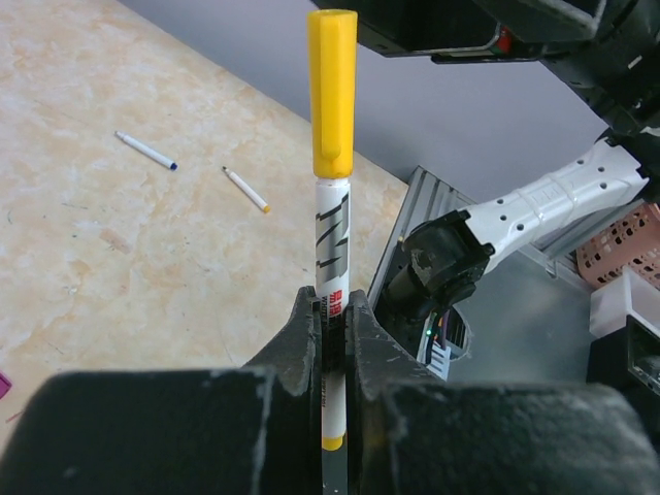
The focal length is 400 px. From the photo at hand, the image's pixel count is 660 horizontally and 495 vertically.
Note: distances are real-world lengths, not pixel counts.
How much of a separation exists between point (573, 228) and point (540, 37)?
67.6 cm

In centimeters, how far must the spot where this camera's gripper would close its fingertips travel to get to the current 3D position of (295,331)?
4.9

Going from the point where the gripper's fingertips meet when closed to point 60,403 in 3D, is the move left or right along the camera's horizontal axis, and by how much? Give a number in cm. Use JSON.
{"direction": "left", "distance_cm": 2.4}

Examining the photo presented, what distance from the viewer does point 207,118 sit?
587 millimetres

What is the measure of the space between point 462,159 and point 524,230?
0.33 meters

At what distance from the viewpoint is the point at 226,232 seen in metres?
0.48

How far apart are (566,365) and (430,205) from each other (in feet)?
1.06

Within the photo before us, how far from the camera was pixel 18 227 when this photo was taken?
1.258ft

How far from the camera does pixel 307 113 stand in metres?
0.73

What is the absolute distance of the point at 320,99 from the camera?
0.10 metres

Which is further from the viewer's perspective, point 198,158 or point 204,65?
point 204,65

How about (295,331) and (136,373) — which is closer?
(136,373)

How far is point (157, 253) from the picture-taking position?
429 millimetres

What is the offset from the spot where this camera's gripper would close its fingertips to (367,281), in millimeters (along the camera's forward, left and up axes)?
(384, -42, -24)

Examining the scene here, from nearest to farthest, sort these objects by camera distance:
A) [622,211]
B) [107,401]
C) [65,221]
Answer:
[107,401] → [65,221] → [622,211]

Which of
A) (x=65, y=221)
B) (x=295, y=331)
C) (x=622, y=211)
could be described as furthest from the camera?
(x=622, y=211)

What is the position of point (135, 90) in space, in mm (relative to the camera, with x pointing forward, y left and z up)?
(558, 279, 221)

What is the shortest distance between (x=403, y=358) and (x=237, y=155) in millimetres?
530

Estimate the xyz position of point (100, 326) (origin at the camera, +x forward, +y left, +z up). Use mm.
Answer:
(364, 214, -71)

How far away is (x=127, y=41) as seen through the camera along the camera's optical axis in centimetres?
61.3

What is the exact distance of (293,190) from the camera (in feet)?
1.88

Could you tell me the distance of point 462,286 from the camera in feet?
1.36

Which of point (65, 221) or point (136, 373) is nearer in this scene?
point (136, 373)

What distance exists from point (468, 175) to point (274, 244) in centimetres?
40.5

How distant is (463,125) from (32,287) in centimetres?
62.2

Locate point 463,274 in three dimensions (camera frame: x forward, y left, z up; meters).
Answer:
(0.412, -0.131, -0.027)

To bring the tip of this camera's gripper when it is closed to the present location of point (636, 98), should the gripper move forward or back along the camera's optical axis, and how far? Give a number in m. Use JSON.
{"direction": "forward", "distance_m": 0.073}
